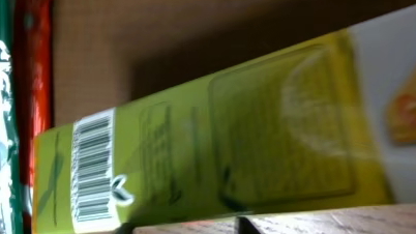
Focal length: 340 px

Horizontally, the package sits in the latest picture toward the right.
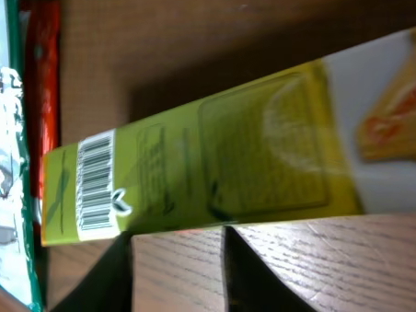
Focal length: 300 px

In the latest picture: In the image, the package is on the right.
